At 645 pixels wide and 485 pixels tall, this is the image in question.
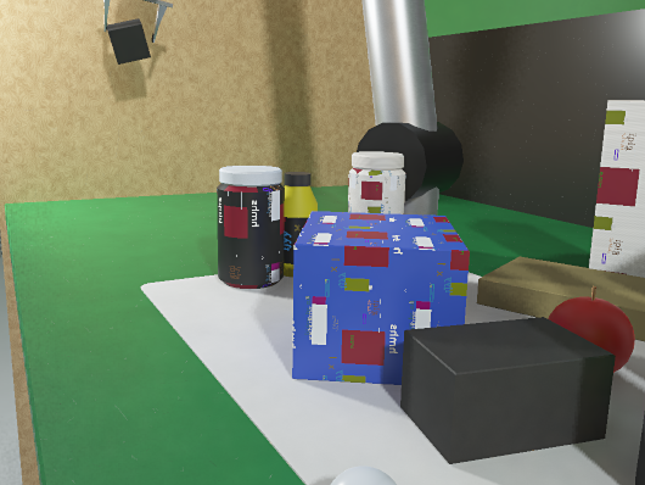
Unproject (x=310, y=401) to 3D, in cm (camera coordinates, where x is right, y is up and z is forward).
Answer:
(-0.8, -10.4, 39.9)

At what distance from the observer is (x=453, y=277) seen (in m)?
0.404

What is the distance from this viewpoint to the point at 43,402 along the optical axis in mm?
392

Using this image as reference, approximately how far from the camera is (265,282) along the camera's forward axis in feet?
2.060

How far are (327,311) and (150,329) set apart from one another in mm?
185

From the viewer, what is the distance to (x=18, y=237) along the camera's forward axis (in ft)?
2.767

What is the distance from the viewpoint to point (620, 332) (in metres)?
0.420

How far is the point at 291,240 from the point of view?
66.6 cm

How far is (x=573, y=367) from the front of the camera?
1.125 ft

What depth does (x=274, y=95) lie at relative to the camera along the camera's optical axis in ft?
4.278

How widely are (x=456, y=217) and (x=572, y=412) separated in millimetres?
731

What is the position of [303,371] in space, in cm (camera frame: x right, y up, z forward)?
(-1.3, -9.0, 42.7)

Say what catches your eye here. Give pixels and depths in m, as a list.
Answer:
- box [371, 291]: 0.410 m
- jar [251, 226]: 0.609 m

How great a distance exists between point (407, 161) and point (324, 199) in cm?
54.4
